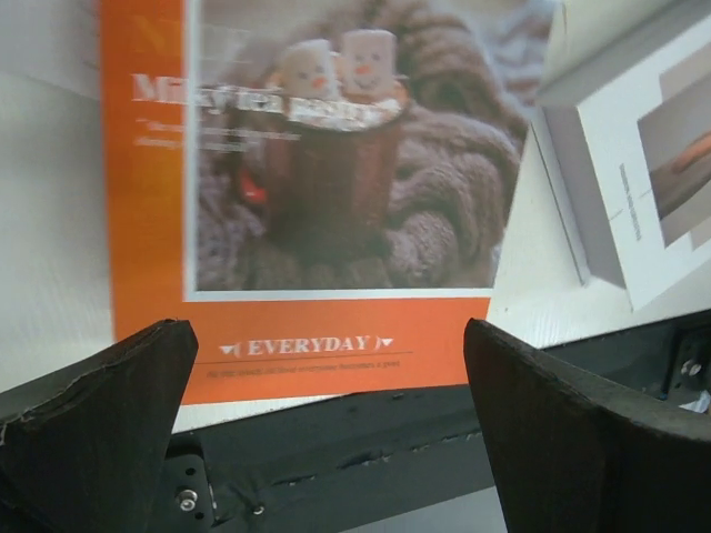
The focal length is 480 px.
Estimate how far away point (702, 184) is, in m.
0.31
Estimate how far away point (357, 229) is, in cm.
20.3
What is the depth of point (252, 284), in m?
0.20
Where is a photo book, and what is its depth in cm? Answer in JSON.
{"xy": [317, 121], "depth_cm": 18.2}
